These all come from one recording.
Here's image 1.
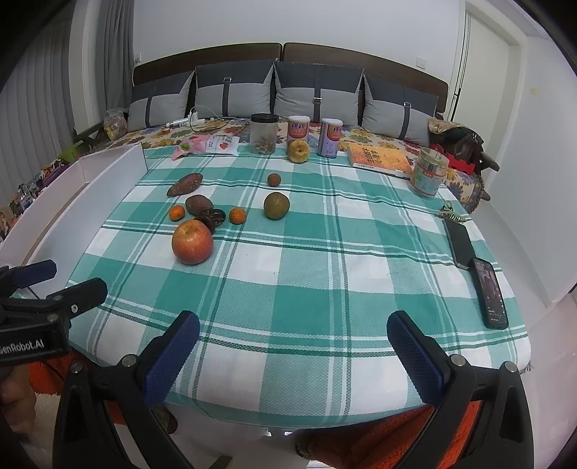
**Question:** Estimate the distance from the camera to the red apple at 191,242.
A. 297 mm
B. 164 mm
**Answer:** A

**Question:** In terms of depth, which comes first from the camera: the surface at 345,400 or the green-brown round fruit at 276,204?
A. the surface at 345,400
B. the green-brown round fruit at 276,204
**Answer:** A

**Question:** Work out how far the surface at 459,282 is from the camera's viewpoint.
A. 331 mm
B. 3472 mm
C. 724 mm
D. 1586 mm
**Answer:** A

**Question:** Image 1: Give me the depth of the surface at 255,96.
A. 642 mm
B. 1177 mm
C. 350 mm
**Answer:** B

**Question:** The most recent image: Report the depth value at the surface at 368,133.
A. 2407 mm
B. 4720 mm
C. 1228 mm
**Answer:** C

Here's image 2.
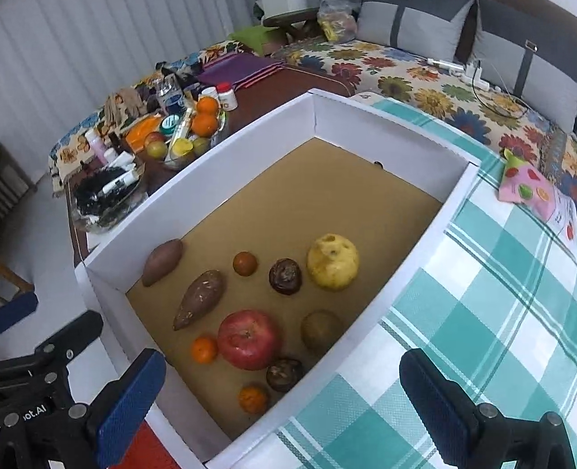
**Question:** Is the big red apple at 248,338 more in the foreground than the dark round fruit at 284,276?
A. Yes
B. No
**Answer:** A

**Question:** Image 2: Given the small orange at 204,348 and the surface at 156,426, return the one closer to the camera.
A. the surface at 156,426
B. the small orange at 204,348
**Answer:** A

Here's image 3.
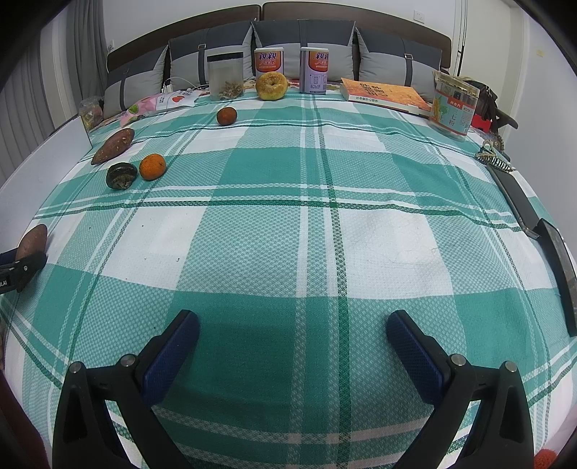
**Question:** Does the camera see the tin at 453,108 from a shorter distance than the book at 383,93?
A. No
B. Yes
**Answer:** B

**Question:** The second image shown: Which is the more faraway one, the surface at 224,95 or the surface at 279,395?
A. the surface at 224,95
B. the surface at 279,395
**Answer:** A

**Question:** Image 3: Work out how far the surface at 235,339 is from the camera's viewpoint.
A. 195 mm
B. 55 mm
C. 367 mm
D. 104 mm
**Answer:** D

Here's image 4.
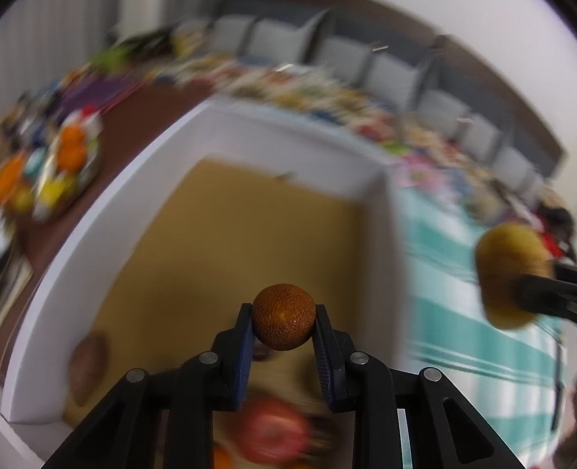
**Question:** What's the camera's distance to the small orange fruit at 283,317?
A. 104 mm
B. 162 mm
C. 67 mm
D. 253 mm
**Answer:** A

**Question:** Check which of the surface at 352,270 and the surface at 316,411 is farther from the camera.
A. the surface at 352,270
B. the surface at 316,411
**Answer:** A

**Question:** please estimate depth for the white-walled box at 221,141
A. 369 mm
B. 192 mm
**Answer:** A

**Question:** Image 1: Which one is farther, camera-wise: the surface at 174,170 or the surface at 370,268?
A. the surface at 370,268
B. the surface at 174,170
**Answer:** B

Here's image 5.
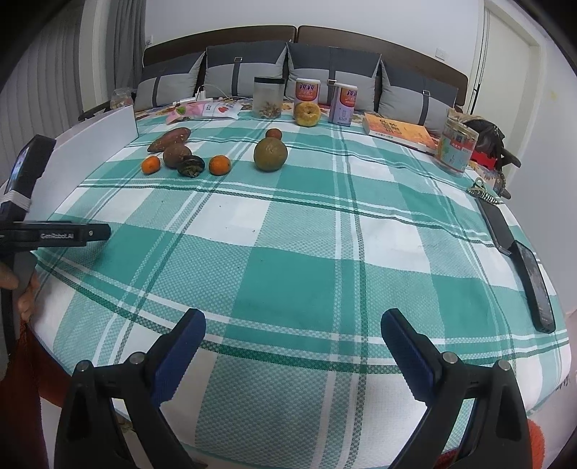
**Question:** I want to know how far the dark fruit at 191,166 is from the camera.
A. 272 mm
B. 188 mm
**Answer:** A

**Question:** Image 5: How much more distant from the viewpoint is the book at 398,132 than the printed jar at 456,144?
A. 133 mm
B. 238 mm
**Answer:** A

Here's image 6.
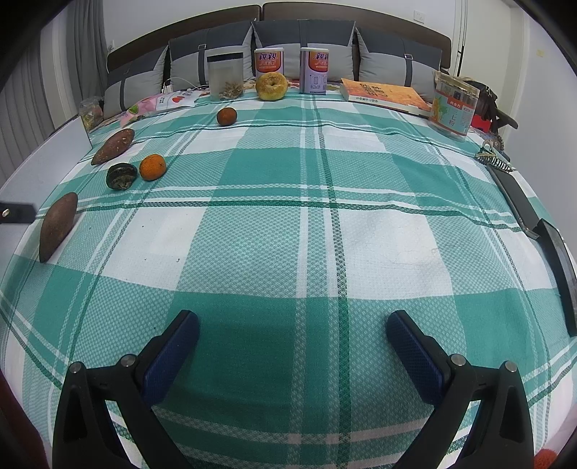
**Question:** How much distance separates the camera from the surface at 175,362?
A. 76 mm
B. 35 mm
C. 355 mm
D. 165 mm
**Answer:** A

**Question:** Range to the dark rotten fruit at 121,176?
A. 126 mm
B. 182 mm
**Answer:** B

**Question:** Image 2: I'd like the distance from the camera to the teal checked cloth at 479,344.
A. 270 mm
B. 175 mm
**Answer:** A

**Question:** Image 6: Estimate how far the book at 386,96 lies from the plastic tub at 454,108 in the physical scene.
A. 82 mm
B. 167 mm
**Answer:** B

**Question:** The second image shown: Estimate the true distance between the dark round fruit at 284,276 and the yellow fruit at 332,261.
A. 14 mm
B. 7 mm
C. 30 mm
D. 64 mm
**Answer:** D

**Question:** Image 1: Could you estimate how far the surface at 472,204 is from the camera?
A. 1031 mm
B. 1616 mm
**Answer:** A

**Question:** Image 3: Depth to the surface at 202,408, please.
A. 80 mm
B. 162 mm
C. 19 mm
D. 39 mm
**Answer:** A

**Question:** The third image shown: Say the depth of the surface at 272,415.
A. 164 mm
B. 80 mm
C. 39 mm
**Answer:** B

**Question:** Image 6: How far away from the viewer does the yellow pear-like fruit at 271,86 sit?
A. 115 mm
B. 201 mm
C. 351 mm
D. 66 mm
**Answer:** C

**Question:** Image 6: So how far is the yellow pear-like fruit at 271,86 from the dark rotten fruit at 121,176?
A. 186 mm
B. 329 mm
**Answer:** B

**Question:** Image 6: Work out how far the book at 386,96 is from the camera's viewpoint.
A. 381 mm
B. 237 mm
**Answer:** A

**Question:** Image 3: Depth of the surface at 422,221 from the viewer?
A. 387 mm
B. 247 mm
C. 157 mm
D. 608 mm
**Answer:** C

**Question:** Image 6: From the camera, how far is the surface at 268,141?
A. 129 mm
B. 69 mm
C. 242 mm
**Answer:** C

